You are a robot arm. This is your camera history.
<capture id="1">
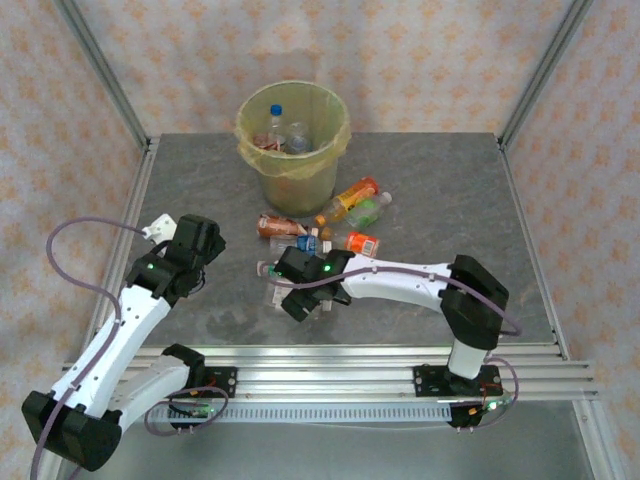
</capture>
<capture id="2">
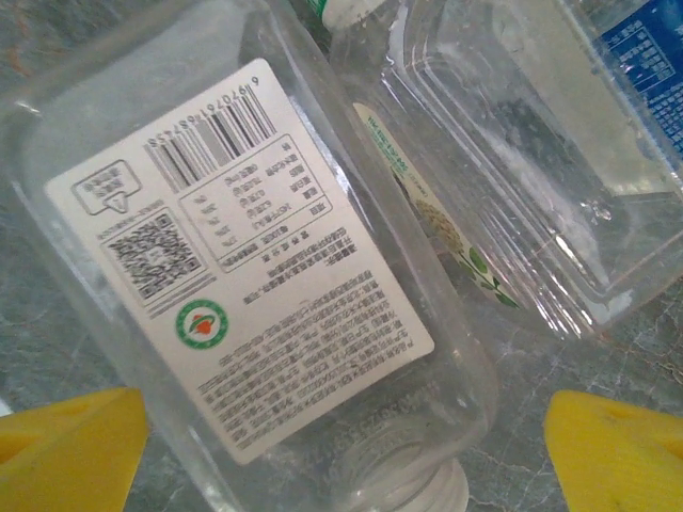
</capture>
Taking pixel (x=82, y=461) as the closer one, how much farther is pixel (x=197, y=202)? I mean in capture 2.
1.1 inches
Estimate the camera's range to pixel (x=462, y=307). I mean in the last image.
6.3 inches
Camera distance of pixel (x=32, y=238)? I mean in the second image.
5.7 inches
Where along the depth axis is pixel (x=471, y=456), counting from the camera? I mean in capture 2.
6.6 inches
